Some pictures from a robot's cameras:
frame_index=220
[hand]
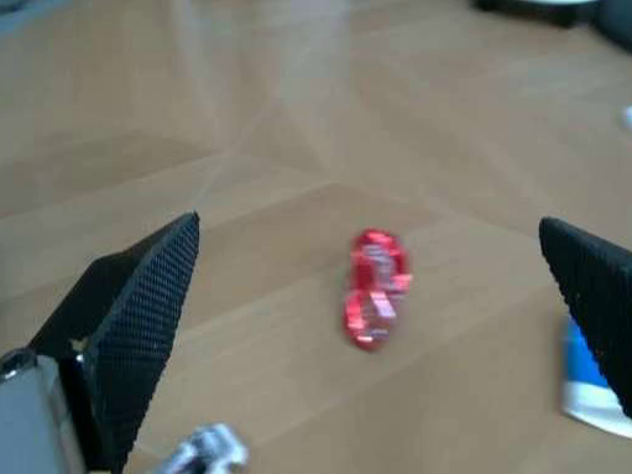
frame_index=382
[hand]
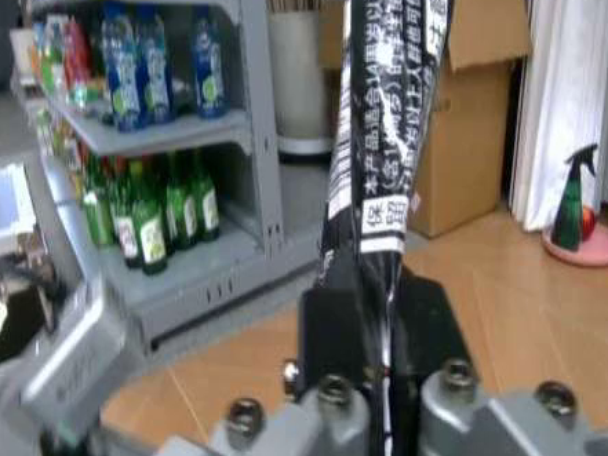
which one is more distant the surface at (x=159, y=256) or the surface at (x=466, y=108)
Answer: The surface at (x=466, y=108)
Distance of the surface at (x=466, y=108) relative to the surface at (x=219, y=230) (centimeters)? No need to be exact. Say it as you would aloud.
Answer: Seventy-eight centimetres
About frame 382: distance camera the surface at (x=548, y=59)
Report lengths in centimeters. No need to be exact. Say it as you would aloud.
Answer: One hundred twenty-seven centimetres
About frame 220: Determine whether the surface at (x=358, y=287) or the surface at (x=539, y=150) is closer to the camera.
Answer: The surface at (x=358, y=287)
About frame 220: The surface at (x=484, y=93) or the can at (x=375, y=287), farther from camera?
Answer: The surface at (x=484, y=93)
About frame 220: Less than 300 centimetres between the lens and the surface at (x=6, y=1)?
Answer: Yes
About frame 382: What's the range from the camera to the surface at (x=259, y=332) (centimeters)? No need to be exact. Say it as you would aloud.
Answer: One hundred six centimetres
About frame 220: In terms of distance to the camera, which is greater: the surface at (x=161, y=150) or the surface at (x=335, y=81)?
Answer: The surface at (x=335, y=81)
